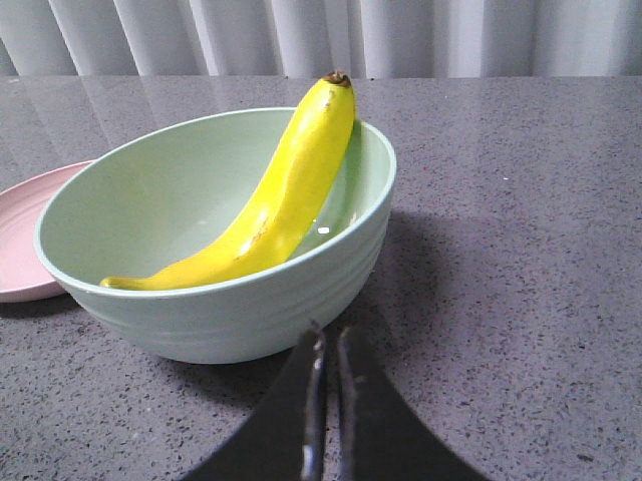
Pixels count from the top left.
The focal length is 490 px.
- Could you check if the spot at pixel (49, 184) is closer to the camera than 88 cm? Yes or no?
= Yes
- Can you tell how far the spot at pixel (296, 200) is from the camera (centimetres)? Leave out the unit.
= 30.8
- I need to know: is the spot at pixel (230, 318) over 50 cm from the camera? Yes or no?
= No
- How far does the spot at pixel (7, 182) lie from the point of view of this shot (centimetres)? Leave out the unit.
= 54.6
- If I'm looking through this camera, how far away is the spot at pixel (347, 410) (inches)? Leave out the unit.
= 3.1
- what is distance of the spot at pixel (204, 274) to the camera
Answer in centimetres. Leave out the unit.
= 28.7
